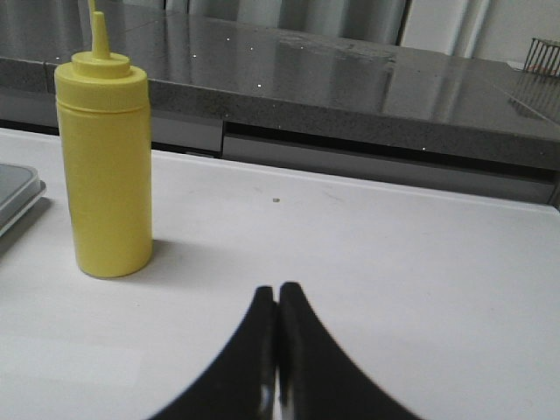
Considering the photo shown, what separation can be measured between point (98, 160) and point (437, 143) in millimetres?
415

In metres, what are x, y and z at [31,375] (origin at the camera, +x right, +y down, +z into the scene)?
(-0.153, 0.110, 0.271)

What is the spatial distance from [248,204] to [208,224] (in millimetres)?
62

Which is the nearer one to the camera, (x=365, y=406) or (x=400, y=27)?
(x=365, y=406)

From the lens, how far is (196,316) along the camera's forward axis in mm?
334

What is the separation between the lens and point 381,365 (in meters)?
0.315

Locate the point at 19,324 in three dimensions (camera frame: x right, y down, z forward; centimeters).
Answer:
(-18.0, 8.7, 30.4)

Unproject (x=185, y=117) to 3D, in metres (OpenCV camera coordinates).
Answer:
(-0.121, -0.108, 0.568)

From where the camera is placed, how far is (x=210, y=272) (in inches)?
15.00

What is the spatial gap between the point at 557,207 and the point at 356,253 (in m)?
0.338

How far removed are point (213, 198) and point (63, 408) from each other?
0.274 m

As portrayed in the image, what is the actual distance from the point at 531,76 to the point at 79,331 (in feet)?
3.352

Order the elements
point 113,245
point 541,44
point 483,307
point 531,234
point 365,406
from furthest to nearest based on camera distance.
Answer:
point 541,44, point 531,234, point 483,307, point 113,245, point 365,406

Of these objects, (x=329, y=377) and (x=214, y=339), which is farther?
(x=214, y=339)

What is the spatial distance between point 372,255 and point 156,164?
0.958 feet

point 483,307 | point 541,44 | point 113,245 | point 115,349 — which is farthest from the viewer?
point 541,44

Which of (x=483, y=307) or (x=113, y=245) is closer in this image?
(x=113, y=245)

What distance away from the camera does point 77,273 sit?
0.357 metres

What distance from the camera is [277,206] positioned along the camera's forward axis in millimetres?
497

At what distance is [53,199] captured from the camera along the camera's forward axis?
448mm

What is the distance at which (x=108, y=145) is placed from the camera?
299 millimetres

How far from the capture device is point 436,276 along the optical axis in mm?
418

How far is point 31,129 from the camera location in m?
0.586
